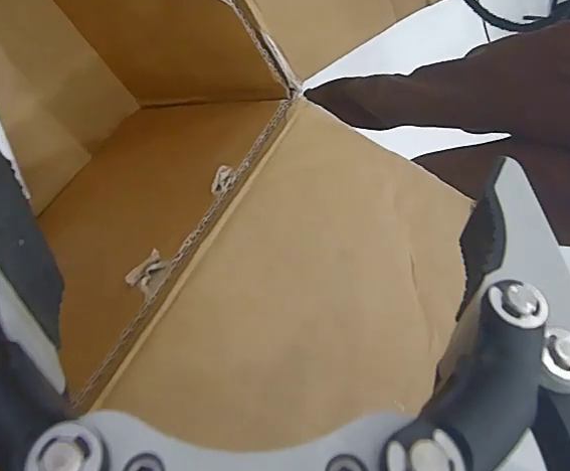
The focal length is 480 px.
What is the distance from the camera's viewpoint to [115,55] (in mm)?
302

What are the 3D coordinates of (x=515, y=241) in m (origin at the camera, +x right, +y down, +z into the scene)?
(0.045, 0.001, 0.099)

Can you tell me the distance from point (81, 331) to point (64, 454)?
0.16m

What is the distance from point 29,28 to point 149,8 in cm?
9.3

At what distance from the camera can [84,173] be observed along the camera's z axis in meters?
0.31

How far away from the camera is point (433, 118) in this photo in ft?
3.13

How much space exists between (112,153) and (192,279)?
0.498 feet

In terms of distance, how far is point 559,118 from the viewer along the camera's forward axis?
74.8cm

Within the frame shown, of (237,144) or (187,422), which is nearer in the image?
(187,422)

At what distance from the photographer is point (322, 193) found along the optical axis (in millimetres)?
225

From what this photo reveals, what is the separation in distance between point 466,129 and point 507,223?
0.90 m

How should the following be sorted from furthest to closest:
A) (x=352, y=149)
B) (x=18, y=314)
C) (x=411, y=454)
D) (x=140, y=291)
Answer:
(x=352, y=149), (x=140, y=291), (x=18, y=314), (x=411, y=454)

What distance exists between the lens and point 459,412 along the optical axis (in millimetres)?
71

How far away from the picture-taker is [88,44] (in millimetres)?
304

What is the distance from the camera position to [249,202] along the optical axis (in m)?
0.22

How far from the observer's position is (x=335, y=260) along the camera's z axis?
0.696 ft

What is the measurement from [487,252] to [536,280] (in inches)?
0.42

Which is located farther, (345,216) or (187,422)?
(345,216)

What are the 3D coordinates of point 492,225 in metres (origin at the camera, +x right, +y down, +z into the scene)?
(0.043, -0.002, 0.105)

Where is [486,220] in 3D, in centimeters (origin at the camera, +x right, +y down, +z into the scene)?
(4.4, -0.3, 10.9)

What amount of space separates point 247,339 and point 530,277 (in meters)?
0.12

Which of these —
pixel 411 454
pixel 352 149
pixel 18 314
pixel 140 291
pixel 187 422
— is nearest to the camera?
pixel 411 454

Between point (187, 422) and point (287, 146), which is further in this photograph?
point (287, 146)
